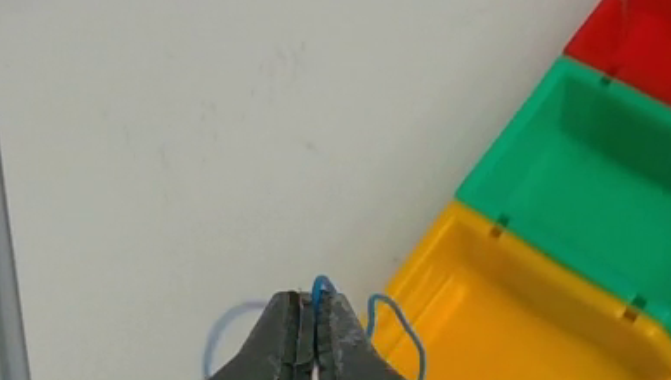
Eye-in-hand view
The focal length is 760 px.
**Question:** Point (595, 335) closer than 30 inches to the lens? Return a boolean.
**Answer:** true

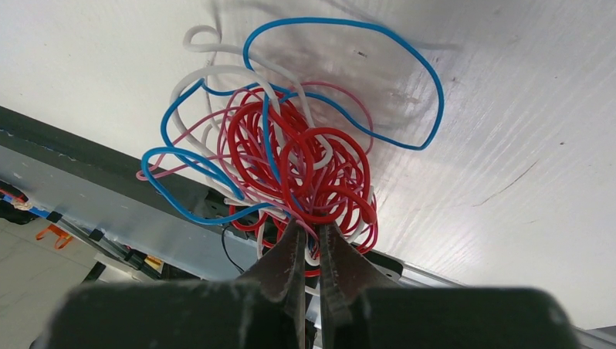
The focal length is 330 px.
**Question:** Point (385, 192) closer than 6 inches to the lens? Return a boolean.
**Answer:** false

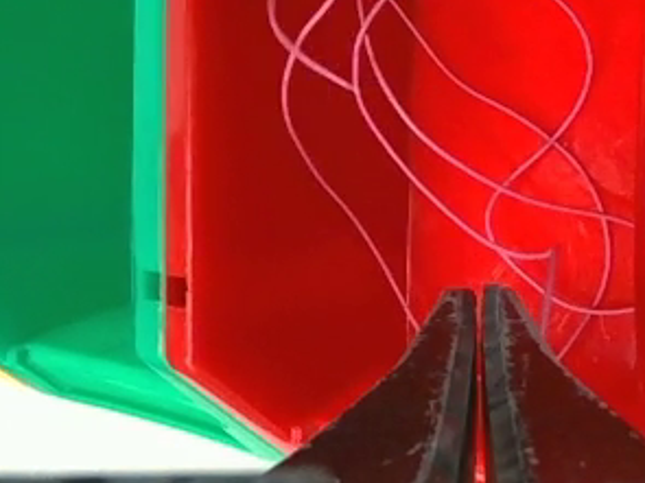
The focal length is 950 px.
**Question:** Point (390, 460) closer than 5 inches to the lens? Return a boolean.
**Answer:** true

